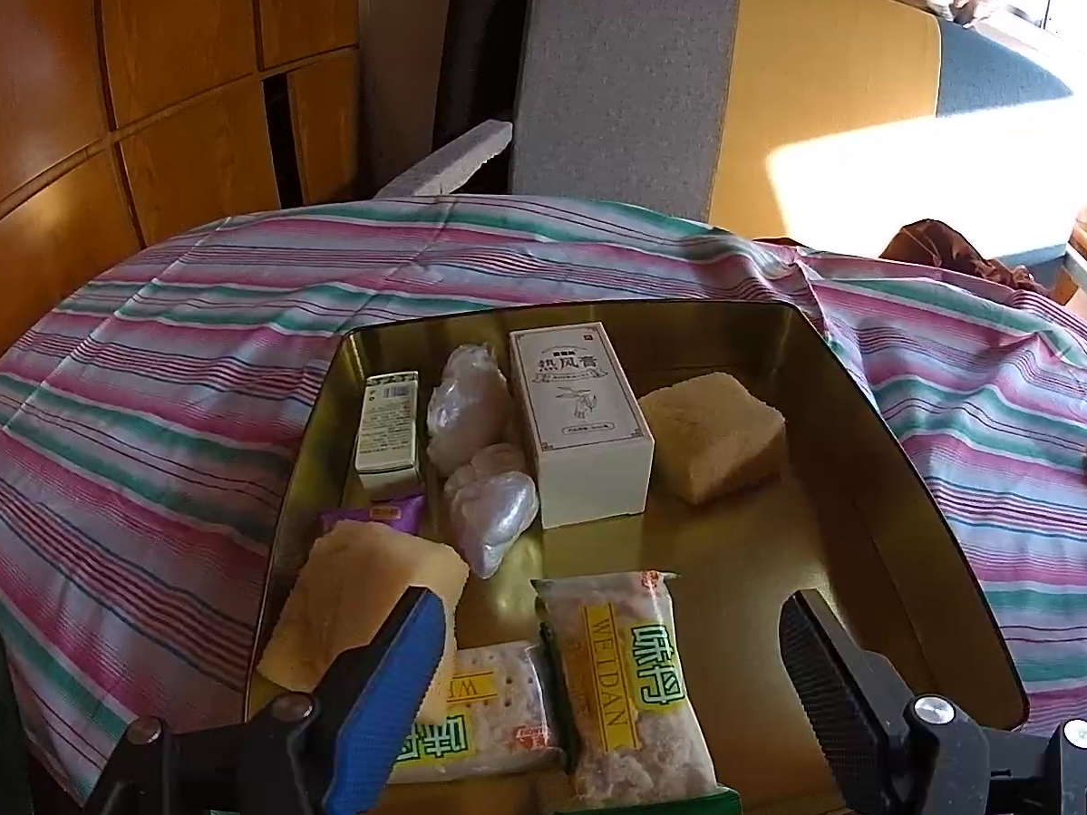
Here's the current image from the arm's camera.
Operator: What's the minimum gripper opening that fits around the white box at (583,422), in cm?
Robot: ~5.1 centimetres
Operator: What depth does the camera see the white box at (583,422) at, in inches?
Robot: ~9.7 inches
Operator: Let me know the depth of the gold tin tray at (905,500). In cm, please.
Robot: ~23.9 centimetres
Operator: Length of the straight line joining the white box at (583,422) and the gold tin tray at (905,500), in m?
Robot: ~0.157 metres
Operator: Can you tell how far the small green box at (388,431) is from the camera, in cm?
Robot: ~26.4 centimetres
